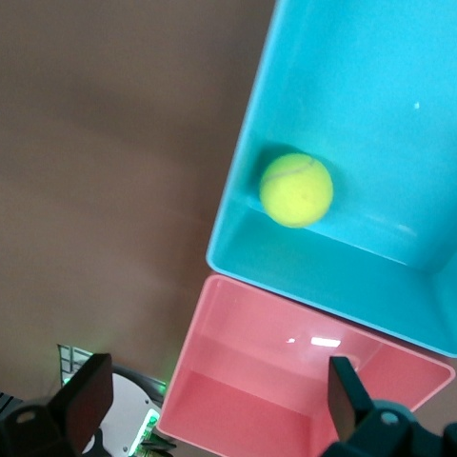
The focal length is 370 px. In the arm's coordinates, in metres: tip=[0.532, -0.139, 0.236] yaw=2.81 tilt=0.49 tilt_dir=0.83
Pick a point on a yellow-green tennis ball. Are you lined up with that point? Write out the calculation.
Yellow-green tennis ball: pixel (295, 183)
Spot straight below the gripper: (277, 188)
Gap right in the image ≈ 0.016 m
Gap up in the image ≈ 0.006 m
Image right, in the arm's axes = (cos(yaw), sin(yaw)) = (cos(2.81), sin(2.81)) = (-0.946, 0.326)
Image up, in the arm's axes = (-sin(yaw), cos(yaw)) = (-0.326, -0.946)
Move = gap right × image right + gap up × image up = 0.016 × (-0.946, 0.326) + 0.006 × (-0.326, -0.946) = (-0.017, 0.000) m
Goal = tip + move = (0.532, -0.139) + (-0.017, 0.000) = (0.515, -0.139) m
Length of the move = √((-0.017)² + 0.000²) = 0.017 m
Lined up (within 0.02 m)? 0.017 < 0.02, so yes
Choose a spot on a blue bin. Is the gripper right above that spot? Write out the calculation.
Blue bin: pixel (420, 99)
Spot straight below the gripper: (277, 188)
Gap right in the image ≈ 0.111 m
Gap up in the image ≈ 0.066 m
Image right, in the arm's axes = (cos(yaw), sin(yaw)) = (cos(2.81), sin(2.81)) = (-0.946, 0.326)
Image up, in the arm's axes = (-sin(yaw), cos(yaw)) = (-0.326, -0.946)
Move = gap right × image right + gap up × image up = 0.111 × (-0.946, 0.326) + 0.066 × (-0.326, -0.946) = (-0.127, -0.026) m
Goal = tip + move = (0.532, -0.139) + (-0.127, -0.026) = (0.405, -0.165) m
Length of the move = √((-0.127)² + (-0.026)²) = 0.130 m
Lined up (within 0.02 m)? 0.130 ≥ 0.02, so no
